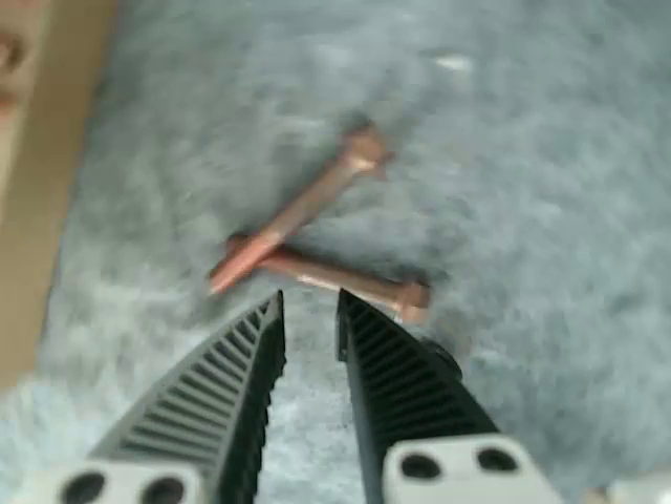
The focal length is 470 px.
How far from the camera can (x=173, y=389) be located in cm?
9.3

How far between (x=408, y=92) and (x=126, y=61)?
0.095 meters

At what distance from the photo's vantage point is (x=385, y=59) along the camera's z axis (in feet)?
0.488

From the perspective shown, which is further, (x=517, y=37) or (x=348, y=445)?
(x=348, y=445)

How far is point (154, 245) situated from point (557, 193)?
0.465ft

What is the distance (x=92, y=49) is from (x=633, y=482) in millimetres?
246

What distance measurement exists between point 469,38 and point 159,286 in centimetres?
13.7

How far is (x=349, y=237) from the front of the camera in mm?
167

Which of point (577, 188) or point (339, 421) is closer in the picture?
point (577, 188)

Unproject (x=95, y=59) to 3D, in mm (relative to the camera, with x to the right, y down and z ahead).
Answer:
(-79, -64, 156)

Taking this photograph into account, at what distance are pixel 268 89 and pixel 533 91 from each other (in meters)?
0.083

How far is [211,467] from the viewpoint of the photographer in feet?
0.249

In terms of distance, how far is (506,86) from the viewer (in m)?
0.146

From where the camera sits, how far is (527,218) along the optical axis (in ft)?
0.514

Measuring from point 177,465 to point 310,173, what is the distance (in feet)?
0.356

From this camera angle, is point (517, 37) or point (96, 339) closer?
point (517, 37)

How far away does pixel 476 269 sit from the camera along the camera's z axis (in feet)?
0.538

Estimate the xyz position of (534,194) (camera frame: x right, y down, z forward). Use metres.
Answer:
(0.065, -0.019, 0.154)

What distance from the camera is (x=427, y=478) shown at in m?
0.075

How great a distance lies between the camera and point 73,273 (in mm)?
185

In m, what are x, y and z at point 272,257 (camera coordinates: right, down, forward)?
(-0.023, 0.001, 0.169)
